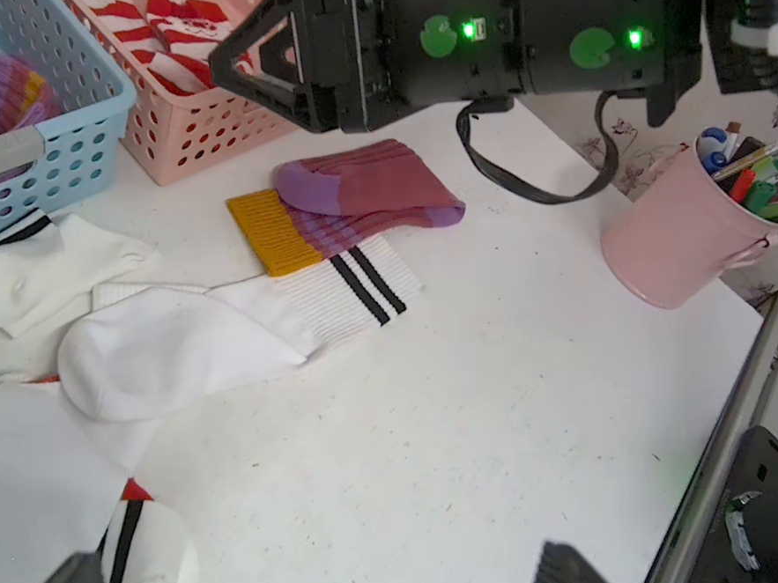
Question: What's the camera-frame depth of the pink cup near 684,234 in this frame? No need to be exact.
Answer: 48cm

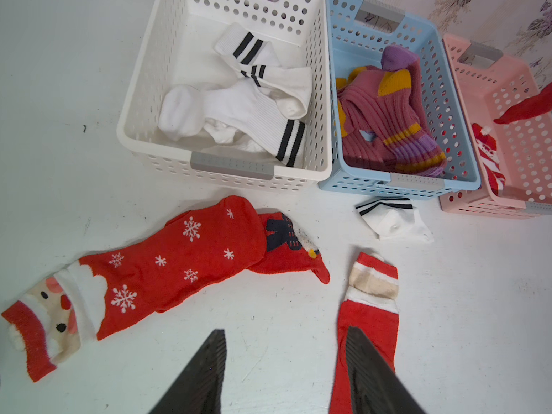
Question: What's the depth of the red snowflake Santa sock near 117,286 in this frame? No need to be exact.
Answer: 24cm

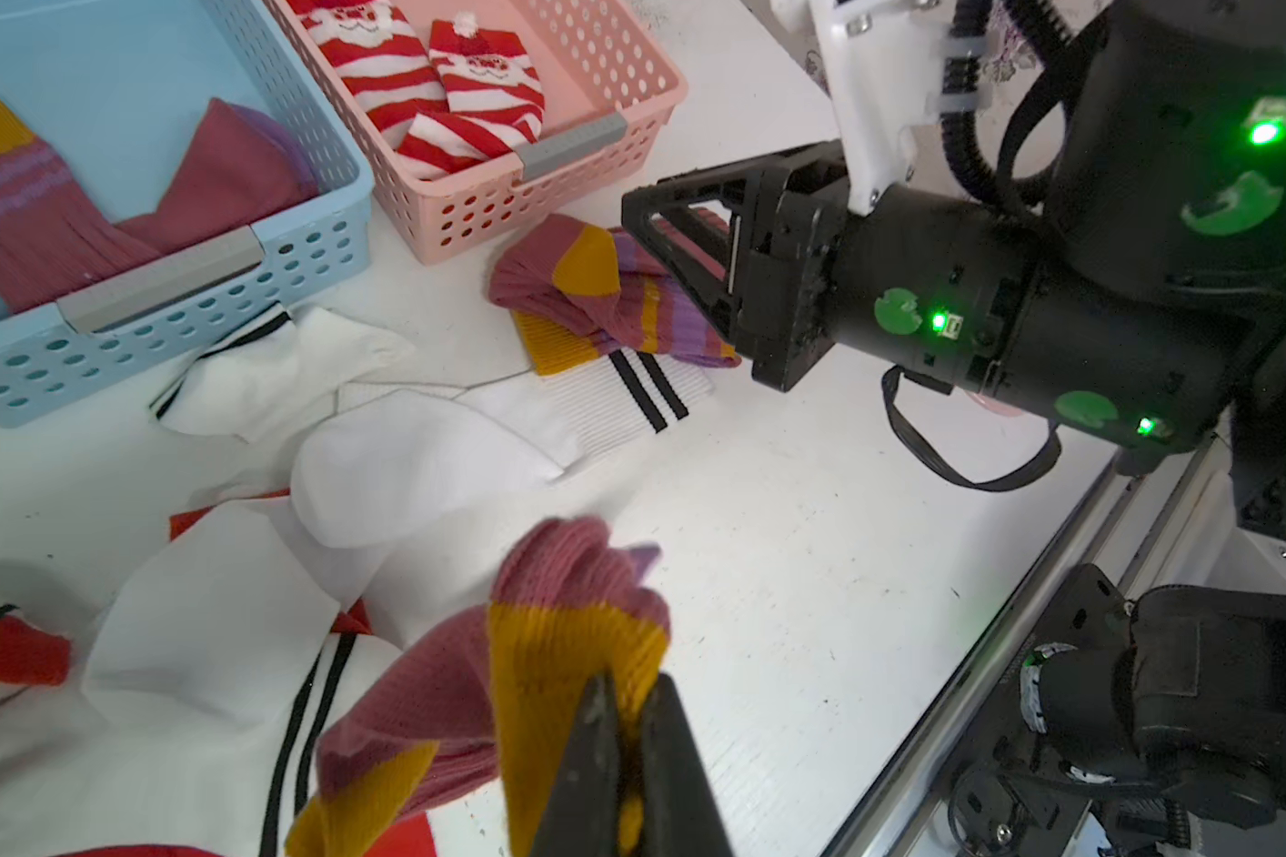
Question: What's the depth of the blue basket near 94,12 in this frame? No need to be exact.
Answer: 42cm

